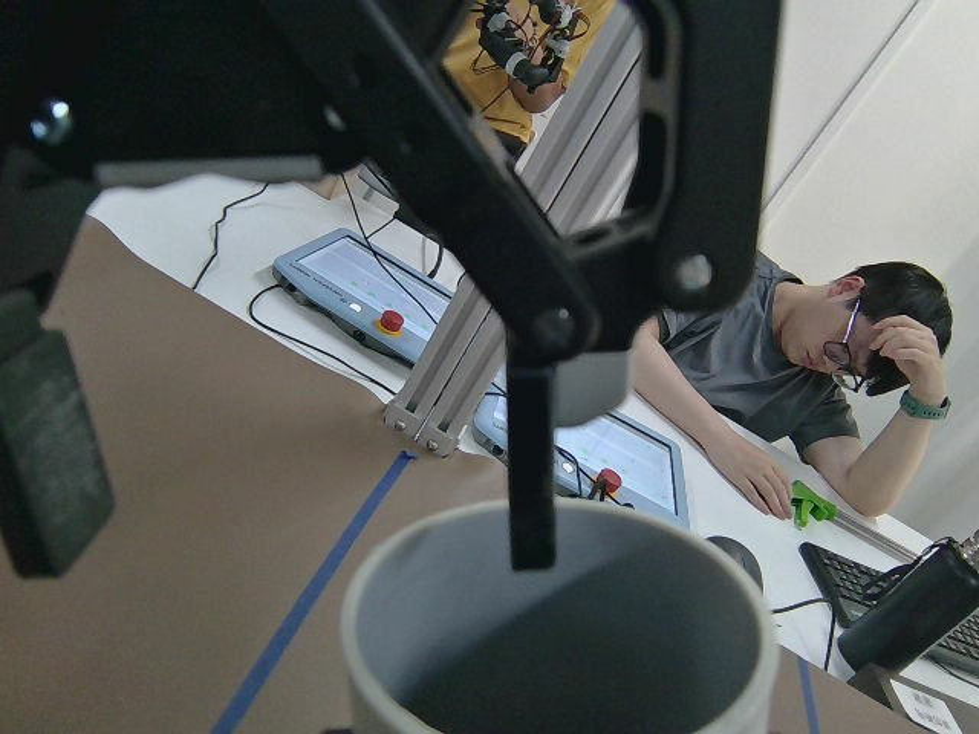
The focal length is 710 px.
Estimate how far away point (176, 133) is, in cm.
9.8
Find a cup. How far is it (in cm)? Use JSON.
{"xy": [644, 633], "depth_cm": 16.6}
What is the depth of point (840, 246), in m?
2.30
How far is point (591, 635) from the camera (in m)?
0.17
